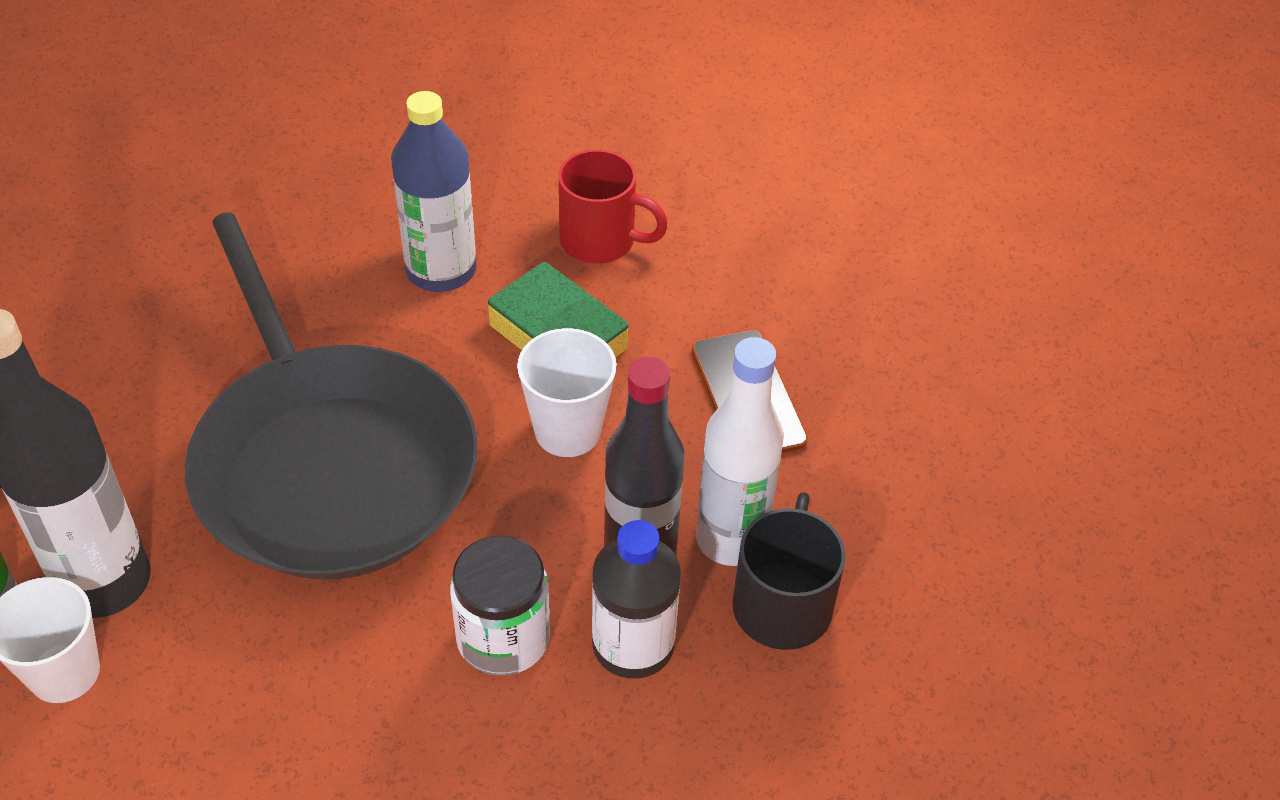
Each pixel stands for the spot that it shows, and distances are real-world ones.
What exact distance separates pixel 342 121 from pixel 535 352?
0.45 m

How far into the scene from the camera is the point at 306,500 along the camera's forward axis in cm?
128.2

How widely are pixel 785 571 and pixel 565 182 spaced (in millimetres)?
452

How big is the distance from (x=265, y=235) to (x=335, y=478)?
31.6 centimetres

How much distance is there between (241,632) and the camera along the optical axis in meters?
1.20

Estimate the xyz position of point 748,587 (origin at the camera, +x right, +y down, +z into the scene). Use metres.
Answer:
(0.083, 0.144, 1.171)

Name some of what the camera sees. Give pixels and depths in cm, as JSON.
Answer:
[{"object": "mug", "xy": [602, 219], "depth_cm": 143.3}, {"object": "jar", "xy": [500, 605], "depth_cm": 111.5}]

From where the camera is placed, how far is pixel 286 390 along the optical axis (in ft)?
4.39

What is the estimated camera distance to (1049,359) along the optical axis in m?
1.41

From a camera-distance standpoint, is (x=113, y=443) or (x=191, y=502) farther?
(x=113, y=443)

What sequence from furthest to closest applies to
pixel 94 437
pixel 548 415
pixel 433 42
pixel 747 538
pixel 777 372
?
pixel 433 42 → pixel 777 372 → pixel 548 415 → pixel 747 538 → pixel 94 437

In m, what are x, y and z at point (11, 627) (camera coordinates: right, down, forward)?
(-0.472, 0.171, 1.144)

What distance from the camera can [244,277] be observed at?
4.489 ft

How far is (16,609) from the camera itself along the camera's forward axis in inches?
45.01

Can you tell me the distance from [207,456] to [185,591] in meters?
0.12

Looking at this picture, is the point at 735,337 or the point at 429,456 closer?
the point at 429,456

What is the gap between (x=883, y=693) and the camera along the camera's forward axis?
1.19 m

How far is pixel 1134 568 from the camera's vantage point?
1266 millimetres
